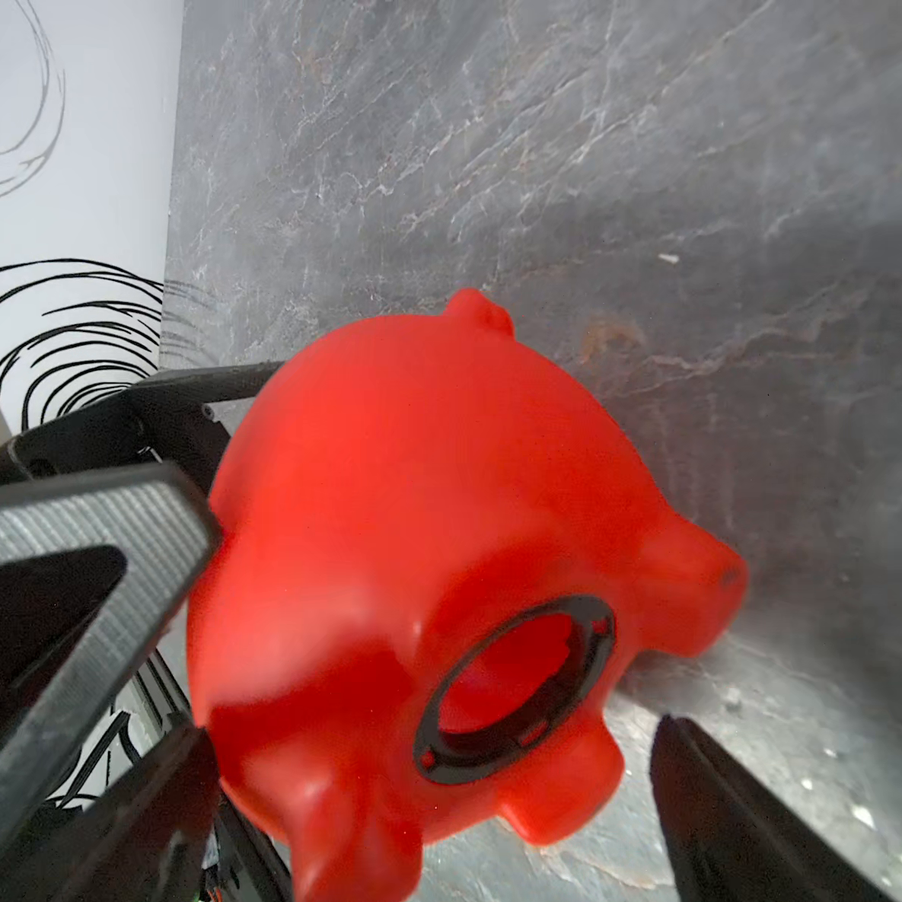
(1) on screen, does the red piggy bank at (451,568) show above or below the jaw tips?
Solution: above
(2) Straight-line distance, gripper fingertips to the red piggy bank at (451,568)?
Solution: 40 mm
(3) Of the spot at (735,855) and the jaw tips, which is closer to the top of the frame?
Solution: the jaw tips
